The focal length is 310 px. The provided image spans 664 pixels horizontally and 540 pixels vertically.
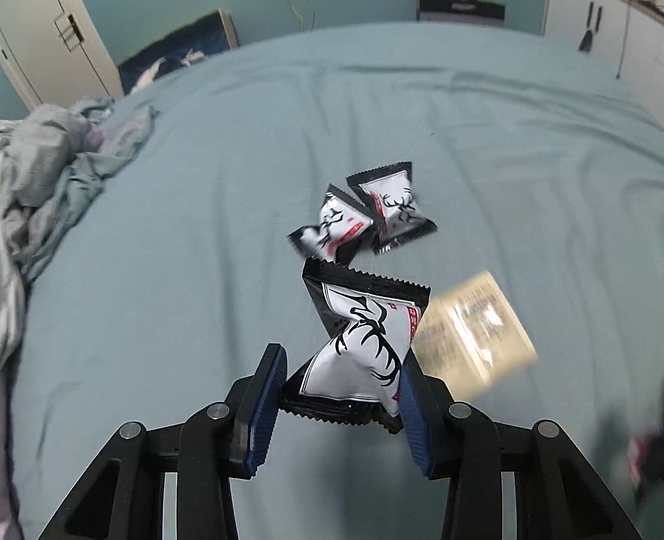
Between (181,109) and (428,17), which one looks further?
(428,17)

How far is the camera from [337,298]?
0.119m

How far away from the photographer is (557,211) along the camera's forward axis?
0.232m

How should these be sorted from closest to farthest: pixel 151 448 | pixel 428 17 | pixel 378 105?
pixel 151 448 < pixel 378 105 < pixel 428 17

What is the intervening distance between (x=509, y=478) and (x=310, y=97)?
0.468 metres

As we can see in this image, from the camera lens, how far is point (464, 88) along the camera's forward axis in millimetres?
344

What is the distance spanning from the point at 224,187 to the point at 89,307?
8.32 inches

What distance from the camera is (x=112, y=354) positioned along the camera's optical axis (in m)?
0.236

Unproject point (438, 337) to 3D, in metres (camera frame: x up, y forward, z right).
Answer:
(-0.047, 0.202, 0.074)

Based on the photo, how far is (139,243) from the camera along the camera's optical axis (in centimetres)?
29.7

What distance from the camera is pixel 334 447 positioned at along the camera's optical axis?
0.584 feet

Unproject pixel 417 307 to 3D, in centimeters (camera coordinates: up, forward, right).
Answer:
(-1.5, 11.9, 3.4)

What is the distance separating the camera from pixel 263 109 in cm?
38.2

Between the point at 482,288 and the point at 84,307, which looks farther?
the point at 84,307

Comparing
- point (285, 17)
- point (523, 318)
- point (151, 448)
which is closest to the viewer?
point (151, 448)

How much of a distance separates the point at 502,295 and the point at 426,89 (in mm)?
301

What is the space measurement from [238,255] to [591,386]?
31.5 cm

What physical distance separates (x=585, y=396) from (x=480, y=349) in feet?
0.327

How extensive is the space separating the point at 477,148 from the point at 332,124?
16.9 cm

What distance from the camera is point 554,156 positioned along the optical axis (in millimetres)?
265

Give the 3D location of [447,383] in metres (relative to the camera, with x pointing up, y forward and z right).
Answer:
(-0.076, 0.186, 0.077)

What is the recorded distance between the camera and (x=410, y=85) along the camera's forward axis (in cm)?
36.0

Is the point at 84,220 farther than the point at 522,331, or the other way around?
the point at 84,220
